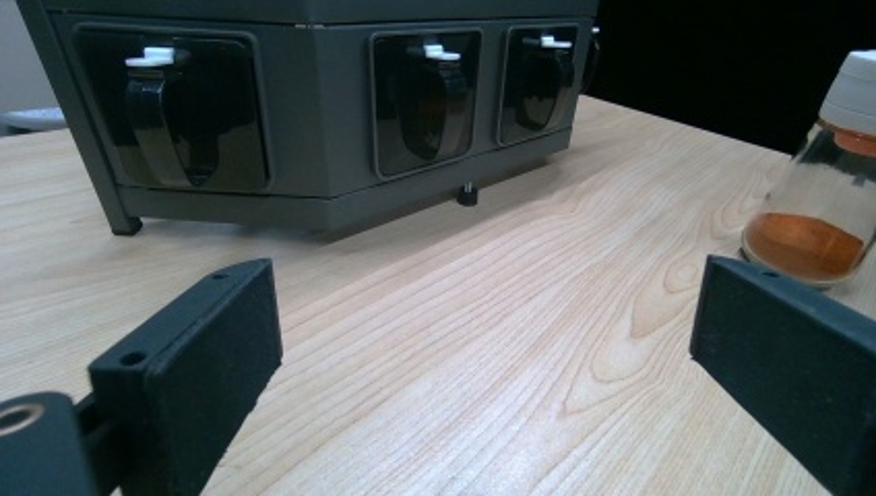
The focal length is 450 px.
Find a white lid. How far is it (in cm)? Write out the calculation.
Position in the image: (850, 100)
Opposite edges: (848, 56), (848, 129)
Apparent size = 129 - 56 = 73 px
Actual size: about 3.8 cm
Distance from the camera = focal length * actual size / apparent size = 450 * 3.8 / 73 = 23.4 cm
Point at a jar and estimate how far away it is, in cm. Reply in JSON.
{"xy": [806, 234], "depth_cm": 26.7}
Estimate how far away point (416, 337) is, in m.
0.235
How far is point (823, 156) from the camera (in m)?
0.257
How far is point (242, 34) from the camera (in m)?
0.224
